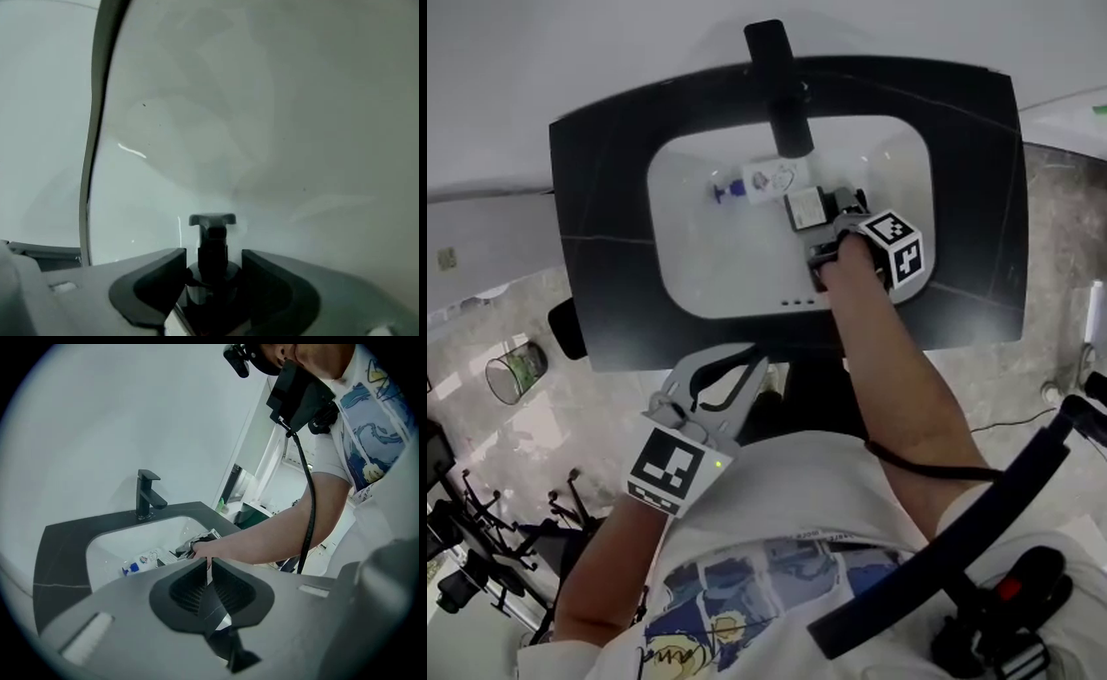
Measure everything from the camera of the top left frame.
### What is the distance between the camera and the point at (x=119, y=211)? [meters]
About 0.136 metres.

### Give me the range from the camera to the point at (x=94, y=207). [meters]
About 0.127 metres.

### Let me know the depth of the point at (x=166, y=266). [meters]
About 0.071 metres.

### Please report the distance between the lens and the point at (x=265, y=276). [meters]
About 0.062 metres.

### Can you estimate how far the point at (x=265, y=276) is from the point at (x=166, y=266)? [meters]
About 0.067 metres.

